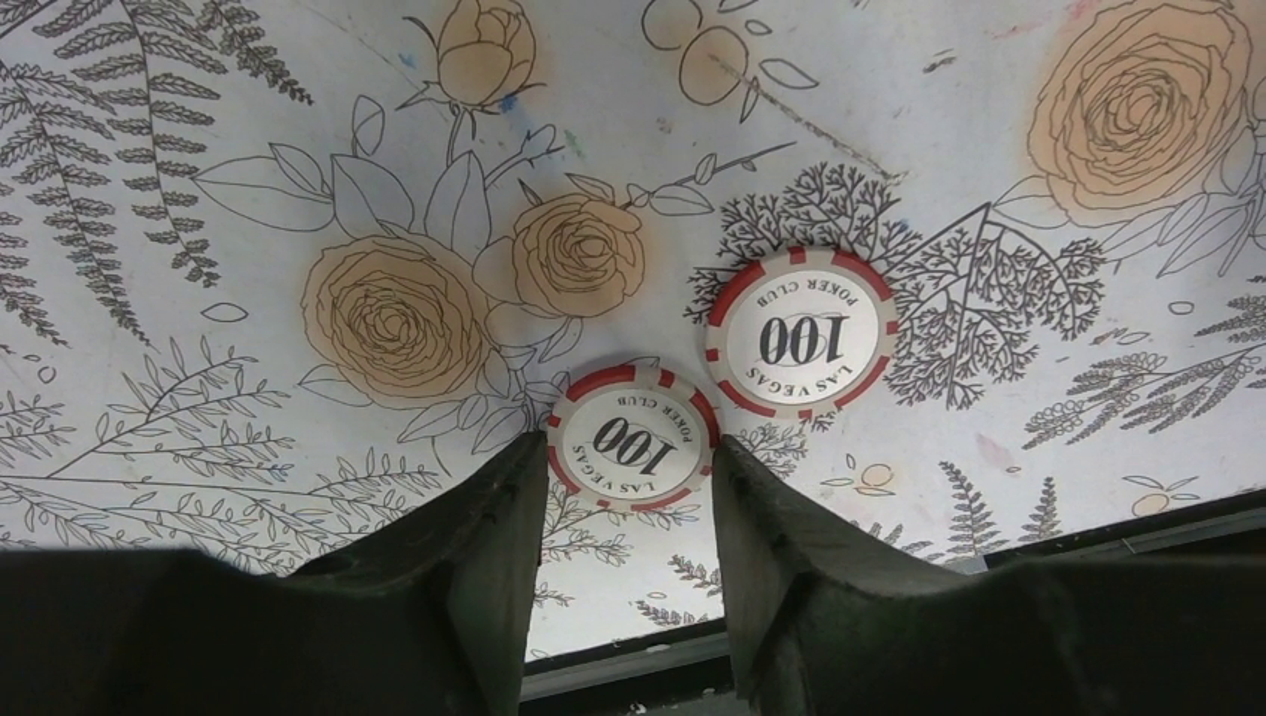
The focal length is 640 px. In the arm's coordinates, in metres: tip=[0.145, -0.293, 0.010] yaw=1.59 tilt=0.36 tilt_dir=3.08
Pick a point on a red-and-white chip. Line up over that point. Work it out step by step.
Red-and-white chip: at (635, 431)
Where the gripper would land: (626, 445)
Error right in the picture ≈ 0.002 m
Error up in the picture ≈ 0.005 m
Picture right, in the arm's axes = (cos(yaw), sin(yaw)) = (cos(1.59), sin(1.59)) = (-0.019, 1.000)
Picture up, in the arm's axes = (-sin(yaw), cos(yaw)) = (-1.000, -0.019)
Move = error right · picture right + error up · picture up = 0.002 · (-0.019, 1.000) + 0.005 · (-1.000, -0.019) = (-0.005, 0.002) m
Goal = tip + move = (0.145, -0.293) + (-0.005, 0.002) = (0.140, -0.291) m
Distance to move = √((-0.005)² + 0.002²) = 0.005 m
Lined up already (within 0.02 m)? 0.005 < 0.02, so yes
